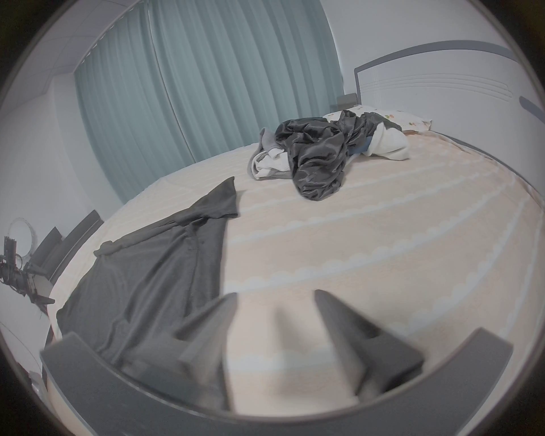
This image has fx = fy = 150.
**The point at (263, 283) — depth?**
about 0.148 meters

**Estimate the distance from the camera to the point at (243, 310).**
about 0.128 meters

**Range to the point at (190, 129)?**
about 1.272 meters

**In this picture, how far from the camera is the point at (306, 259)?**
about 0.159 meters

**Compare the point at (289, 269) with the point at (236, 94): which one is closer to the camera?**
the point at (289, 269)

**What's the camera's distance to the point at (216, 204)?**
about 0.287 meters

